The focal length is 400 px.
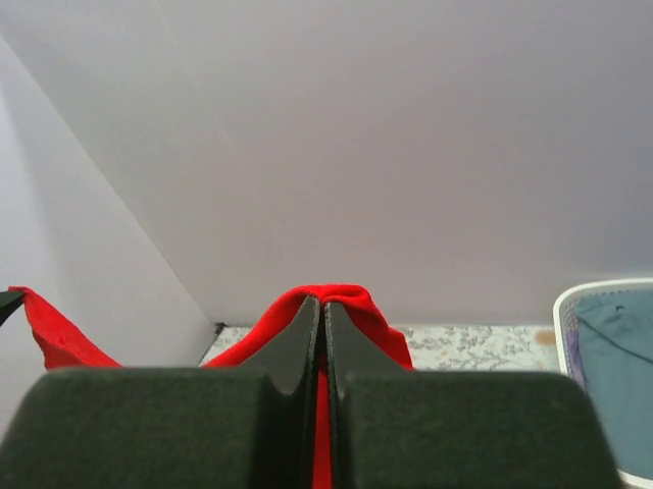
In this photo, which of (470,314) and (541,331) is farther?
(470,314)

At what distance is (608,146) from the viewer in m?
0.578

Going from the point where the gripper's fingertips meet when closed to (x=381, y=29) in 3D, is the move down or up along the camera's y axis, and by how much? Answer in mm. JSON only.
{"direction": "up", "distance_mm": 341}

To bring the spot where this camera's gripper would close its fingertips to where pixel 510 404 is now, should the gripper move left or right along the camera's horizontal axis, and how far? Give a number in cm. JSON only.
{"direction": "right", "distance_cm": 1.6}

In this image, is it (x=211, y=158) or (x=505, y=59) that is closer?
(x=505, y=59)

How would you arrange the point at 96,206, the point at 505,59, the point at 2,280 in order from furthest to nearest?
the point at 96,206 → the point at 2,280 → the point at 505,59

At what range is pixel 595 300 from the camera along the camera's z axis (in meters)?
0.691

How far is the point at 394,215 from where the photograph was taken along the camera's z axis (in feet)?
2.552

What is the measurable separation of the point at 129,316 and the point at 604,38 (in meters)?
1.078

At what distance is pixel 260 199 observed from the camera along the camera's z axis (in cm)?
87.3

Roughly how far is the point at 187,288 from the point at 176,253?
0.136 m

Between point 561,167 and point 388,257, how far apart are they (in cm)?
35.8

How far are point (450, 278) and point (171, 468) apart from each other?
0.838 meters

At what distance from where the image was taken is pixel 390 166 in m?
0.719

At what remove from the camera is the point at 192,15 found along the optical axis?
2.181 ft

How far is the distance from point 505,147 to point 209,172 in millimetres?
591

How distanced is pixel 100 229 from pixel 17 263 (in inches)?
7.63

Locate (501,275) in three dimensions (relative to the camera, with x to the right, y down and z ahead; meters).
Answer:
(0.339, 0.052, 0.776)

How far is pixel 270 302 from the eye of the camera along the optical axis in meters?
1.082

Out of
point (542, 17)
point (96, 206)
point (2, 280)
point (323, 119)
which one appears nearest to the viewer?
point (542, 17)

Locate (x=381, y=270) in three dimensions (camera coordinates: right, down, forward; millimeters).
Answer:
(118, 47, 876)

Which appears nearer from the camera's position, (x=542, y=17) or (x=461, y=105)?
(x=542, y=17)

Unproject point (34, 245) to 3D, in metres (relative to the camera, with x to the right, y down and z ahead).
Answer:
(-0.611, -0.008, 0.828)

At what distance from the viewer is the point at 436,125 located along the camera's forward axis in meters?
0.645

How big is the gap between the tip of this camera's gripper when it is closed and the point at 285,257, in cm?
81.5

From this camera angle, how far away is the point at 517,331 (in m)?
0.799

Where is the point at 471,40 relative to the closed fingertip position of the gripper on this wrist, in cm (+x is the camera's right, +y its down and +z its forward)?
(20.3, -31.0, 40.3)
